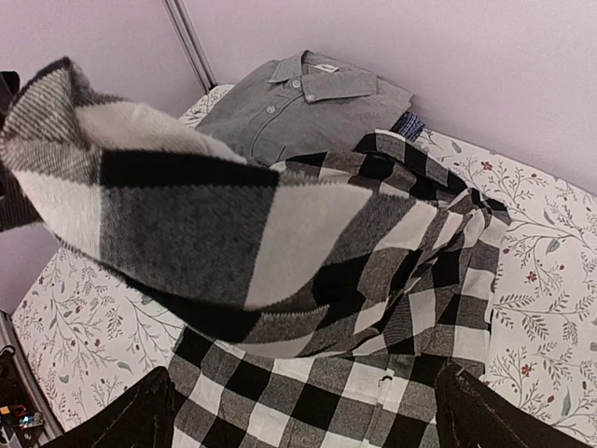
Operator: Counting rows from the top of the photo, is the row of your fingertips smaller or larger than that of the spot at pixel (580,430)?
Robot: smaller
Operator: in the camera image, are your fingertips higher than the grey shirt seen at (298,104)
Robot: no
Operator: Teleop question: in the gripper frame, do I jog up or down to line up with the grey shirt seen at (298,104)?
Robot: up
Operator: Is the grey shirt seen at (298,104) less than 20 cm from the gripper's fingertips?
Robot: no
